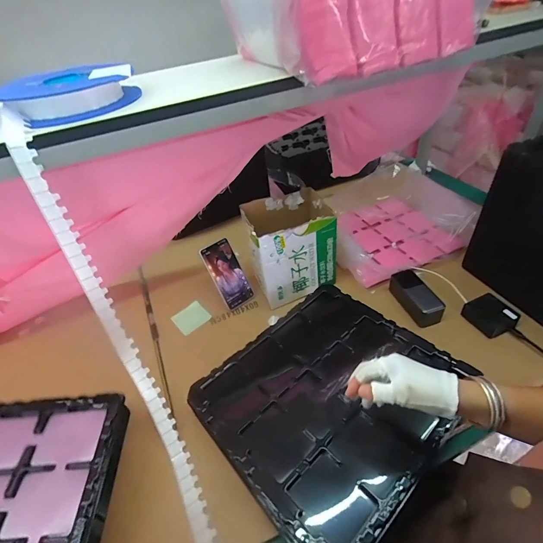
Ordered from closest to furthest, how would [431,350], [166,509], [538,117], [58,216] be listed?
[58,216], [431,350], [166,509], [538,117]

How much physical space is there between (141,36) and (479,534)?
1477mm

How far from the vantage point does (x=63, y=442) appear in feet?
1.597

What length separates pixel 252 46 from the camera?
590 millimetres

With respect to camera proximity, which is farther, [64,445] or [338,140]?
[338,140]

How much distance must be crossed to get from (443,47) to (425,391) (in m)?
0.560

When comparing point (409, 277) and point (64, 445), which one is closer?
point (64, 445)

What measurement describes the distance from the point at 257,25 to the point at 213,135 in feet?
0.673

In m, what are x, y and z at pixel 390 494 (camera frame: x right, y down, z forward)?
(0.154, 0.288, 0.427)

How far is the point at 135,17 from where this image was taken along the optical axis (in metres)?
1.049

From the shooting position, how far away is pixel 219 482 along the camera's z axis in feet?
1.688

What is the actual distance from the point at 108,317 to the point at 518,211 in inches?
33.14

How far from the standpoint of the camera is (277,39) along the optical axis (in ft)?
1.630

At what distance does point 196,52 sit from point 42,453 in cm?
112.7

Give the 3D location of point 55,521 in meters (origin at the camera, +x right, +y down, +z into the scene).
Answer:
(-0.275, 0.318, 0.420)

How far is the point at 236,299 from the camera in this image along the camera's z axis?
2.613 feet

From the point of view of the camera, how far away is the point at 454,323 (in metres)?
0.696

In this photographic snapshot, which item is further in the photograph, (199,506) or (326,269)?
(326,269)

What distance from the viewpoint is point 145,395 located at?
58.5cm

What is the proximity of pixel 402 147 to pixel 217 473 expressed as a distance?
119.6cm

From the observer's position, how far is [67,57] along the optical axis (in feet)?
4.401

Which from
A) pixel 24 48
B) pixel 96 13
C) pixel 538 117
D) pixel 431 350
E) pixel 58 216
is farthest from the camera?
pixel 24 48

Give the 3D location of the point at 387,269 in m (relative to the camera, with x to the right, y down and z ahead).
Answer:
(0.289, -0.006, 0.823)
